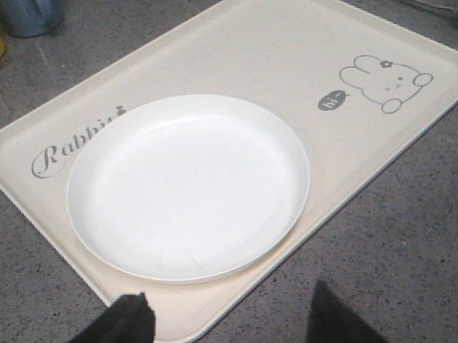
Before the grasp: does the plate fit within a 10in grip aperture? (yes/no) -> yes
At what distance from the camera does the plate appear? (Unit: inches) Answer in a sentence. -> It's roughly 15.1in from the lens.
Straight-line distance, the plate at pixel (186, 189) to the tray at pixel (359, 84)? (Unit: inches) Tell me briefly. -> 7.7in
